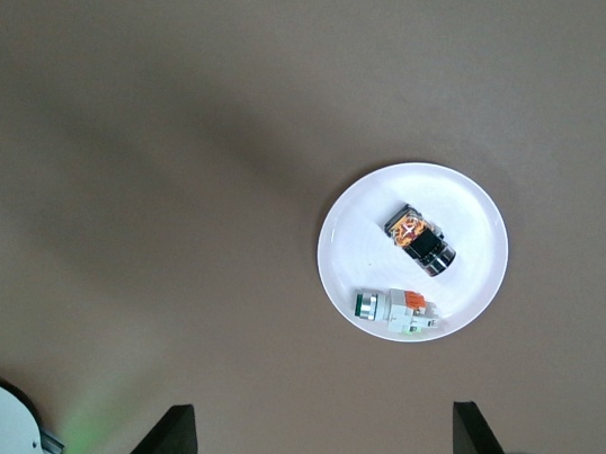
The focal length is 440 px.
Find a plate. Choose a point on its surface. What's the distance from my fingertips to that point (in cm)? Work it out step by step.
Where the fingertips would meet: pixel (324, 410), depth: about 16.4 cm
Plate: pixel (358, 260), depth: about 44.2 cm
Forward = object depth - fingertip depth = 44.2 - 16.4 = 27.8 cm
Right of the fingertips: about 1.7 cm
Down from the fingertips: about -5.1 cm
Total distance = sqrt(forward^2 + right^2 + down^2) = sqrt(27.8^2 + 1.7^2 + (-5.1)^2) = 28.3 cm
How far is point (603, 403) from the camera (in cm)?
48.9
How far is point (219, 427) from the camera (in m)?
0.521
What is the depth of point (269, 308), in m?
0.466
